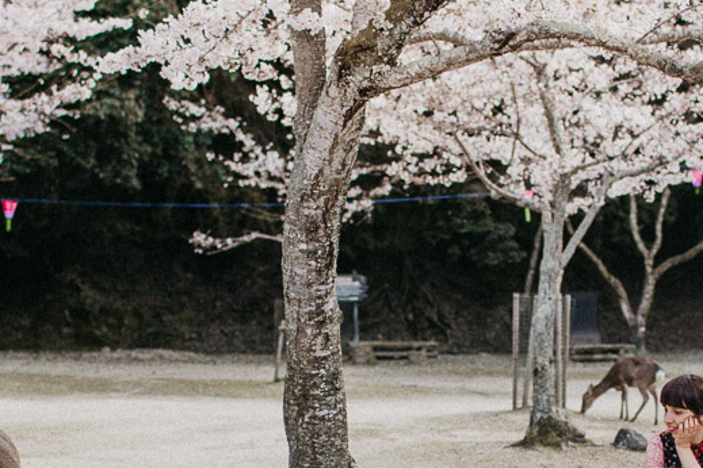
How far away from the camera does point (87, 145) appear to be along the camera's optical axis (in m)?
21.4

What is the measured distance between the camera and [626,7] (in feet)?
32.8

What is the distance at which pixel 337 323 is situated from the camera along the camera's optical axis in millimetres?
5458

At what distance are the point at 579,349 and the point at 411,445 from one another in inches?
489

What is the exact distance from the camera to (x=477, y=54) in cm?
518

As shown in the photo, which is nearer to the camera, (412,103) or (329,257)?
(329,257)

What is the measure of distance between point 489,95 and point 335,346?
6782 millimetres

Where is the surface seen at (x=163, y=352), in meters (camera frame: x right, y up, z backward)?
(-3.73, -2.37, -22.76)

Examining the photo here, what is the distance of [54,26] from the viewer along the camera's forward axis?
14.2 metres

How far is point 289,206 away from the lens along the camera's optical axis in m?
5.49

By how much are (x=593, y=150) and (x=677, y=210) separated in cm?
1490

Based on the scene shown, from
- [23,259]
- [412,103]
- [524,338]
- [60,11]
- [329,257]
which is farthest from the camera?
[23,259]

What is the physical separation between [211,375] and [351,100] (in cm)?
1417

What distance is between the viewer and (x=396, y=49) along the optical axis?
204 inches

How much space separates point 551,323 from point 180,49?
511cm

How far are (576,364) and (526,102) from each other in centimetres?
1039

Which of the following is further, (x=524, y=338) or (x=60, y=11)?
(x=524, y=338)

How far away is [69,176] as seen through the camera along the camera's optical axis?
75.1 ft

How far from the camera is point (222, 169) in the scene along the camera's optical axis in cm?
2348

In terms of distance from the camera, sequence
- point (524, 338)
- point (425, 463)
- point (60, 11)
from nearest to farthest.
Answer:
point (425, 463) → point (60, 11) → point (524, 338)

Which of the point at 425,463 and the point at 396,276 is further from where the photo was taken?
the point at 396,276

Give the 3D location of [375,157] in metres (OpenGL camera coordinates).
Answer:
(0.55, 1.68, -24.98)

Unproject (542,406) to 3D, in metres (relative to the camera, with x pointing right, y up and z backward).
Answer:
(1.81, -1.63, -10.52)
